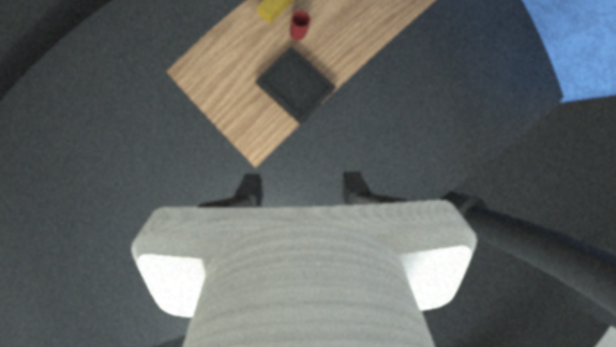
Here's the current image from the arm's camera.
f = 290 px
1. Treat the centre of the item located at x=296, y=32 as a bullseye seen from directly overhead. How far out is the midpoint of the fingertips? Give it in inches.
9 inches
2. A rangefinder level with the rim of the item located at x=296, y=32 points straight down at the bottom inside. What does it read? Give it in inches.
2 inches
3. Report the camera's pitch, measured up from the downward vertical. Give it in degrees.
8 deg
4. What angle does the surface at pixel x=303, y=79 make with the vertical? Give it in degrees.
89 deg
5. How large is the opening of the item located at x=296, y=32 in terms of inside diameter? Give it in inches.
1 inch
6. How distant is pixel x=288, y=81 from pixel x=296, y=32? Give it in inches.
3 inches
